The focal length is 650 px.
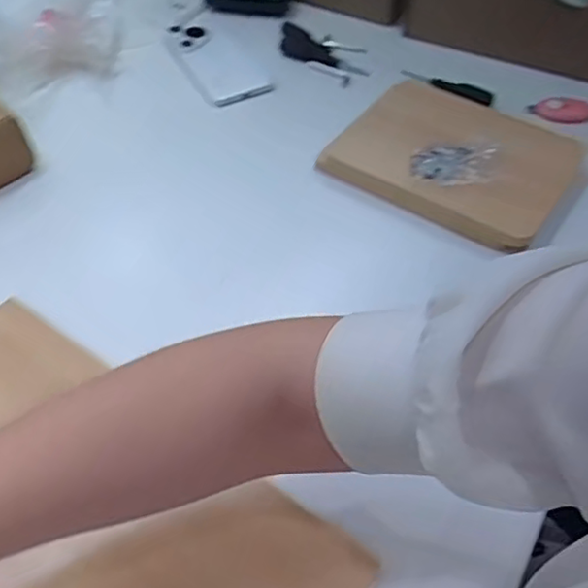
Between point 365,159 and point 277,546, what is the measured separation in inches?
14.01

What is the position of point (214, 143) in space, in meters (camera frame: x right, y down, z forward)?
(-0.086, -0.163, 0.706)

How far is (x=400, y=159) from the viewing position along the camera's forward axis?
60.3 cm

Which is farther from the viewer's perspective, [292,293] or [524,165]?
[292,293]

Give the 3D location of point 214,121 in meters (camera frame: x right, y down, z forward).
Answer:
(-0.085, -0.185, 0.702)

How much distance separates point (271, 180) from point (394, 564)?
0.43 meters

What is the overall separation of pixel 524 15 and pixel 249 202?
54.9 cm

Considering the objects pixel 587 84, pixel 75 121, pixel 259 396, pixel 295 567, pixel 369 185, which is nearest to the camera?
pixel 259 396

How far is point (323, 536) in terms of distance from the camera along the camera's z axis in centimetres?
39.0

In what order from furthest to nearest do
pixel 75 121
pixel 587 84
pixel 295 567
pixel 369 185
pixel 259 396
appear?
pixel 587 84
pixel 75 121
pixel 369 185
pixel 295 567
pixel 259 396

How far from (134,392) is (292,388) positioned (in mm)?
74

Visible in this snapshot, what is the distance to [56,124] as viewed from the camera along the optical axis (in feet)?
2.28

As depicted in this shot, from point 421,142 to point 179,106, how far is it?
0.26 metres

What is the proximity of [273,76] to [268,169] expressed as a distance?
115 mm

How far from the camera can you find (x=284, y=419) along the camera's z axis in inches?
12.19

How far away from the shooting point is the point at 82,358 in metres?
0.47

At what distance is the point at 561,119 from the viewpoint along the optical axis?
71.9 centimetres

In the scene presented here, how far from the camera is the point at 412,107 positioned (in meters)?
0.66

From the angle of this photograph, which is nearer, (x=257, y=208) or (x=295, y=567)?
(x=295, y=567)

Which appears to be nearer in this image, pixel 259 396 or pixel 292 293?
pixel 259 396

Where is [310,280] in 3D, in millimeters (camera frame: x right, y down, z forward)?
(19, -14, 715)

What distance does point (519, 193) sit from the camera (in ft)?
1.92

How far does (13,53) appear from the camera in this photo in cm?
68.8
